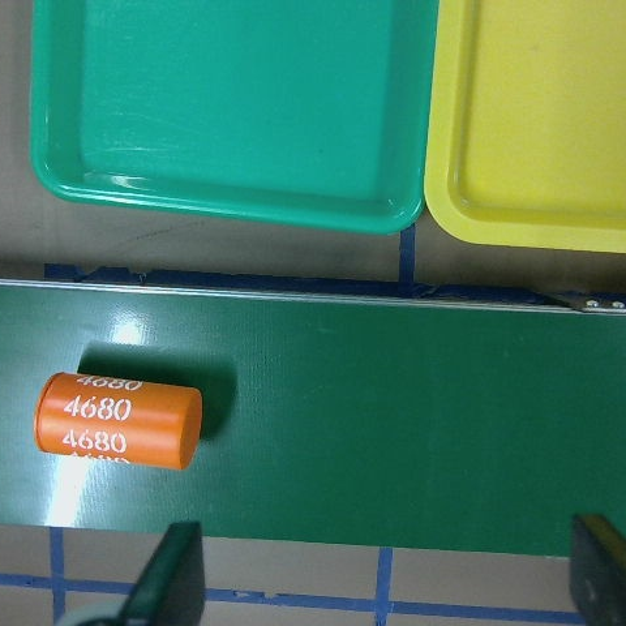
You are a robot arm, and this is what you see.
(1) Measure the width of the orange cylinder at (104,417) from the image. Use centimeters. Reply in plain English.
Solution: Maybe 4.4 cm.
(2) Estimate the actual length of the orange cylinder at (104,417). Use centimeters. Reply in plain English.
Solution: 8.6 cm.
